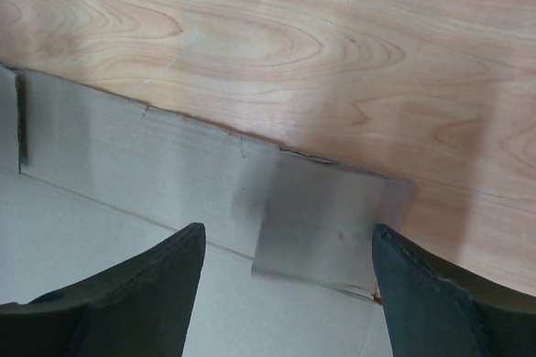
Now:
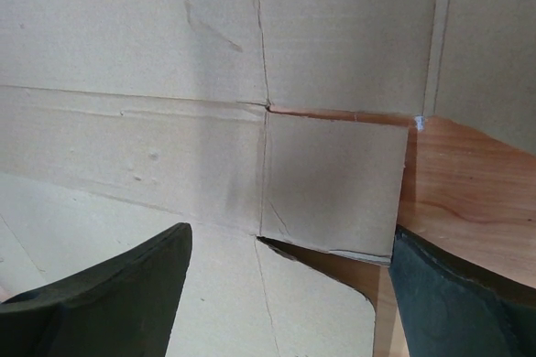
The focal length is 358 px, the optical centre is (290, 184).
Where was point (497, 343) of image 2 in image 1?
on the gripper
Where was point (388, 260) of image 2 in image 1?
on the gripper
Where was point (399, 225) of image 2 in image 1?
on the gripper
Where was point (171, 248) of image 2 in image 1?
on the gripper
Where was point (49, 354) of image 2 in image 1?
on the gripper
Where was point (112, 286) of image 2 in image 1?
on the gripper
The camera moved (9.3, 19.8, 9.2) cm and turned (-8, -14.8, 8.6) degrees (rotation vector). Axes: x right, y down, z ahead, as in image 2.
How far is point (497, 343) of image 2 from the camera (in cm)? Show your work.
Same point in image 1: it moves with the camera, so can't triangulate
Depth ~ 6.9 cm
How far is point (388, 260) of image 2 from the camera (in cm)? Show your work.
Same point in image 1: it moves with the camera, so can't triangulate
Depth ~ 15.0 cm
